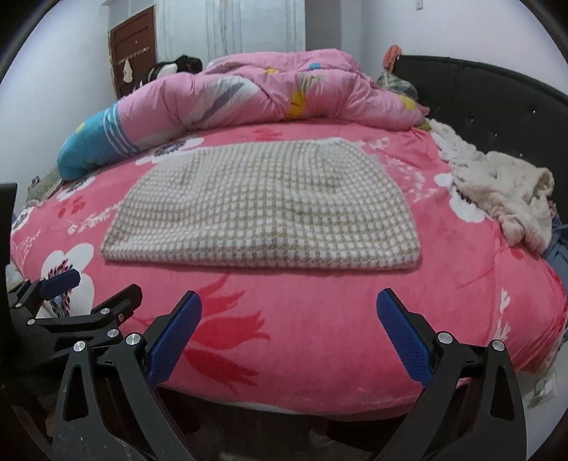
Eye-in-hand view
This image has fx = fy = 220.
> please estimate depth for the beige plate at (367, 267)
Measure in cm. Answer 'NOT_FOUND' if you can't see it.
NOT_FOUND
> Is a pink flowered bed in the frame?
yes
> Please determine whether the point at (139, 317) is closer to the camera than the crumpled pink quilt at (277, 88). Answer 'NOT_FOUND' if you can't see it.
yes
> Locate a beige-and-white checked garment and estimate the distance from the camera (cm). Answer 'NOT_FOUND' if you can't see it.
(262, 205), 26.7 centimeters
